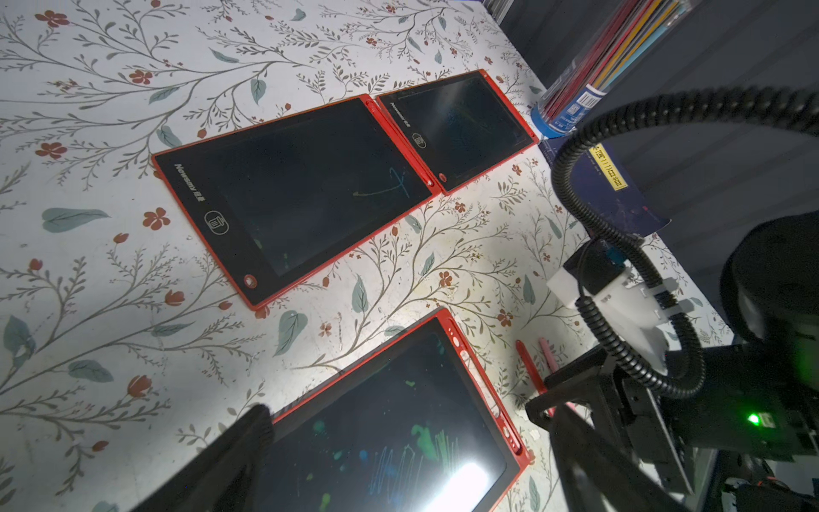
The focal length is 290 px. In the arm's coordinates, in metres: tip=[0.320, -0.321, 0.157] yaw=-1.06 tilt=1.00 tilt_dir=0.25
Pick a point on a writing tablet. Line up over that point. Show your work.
Writing tablet: at (286, 189)
Where the gripper would land: (341, 416)
Offset right in the picture ≈ -0.069 m
Offset up in the picture ≈ 0.170 m
Picture right, in the arm's axes = (cos(yaw), sin(yaw)) = (cos(-1.06), sin(-1.06)) = (0.489, -0.872)
Picture up, in the arm's axes = (-sin(yaw), cos(yaw)) = (0.872, 0.489)
Move = offset right × picture right + offset up × picture up = -0.069 × (0.489, -0.872) + 0.170 × (0.872, 0.489) = (0.114, 0.143) m
Goal = tip + move = (0.320, -0.321) + (0.114, 0.143) = (0.434, -0.178) m
Length of the move = √(0.114² + 0.143²) = 0.183 m
Lined up before the move (within 0.02 m)? 0.183 ≥ 0.02, so no
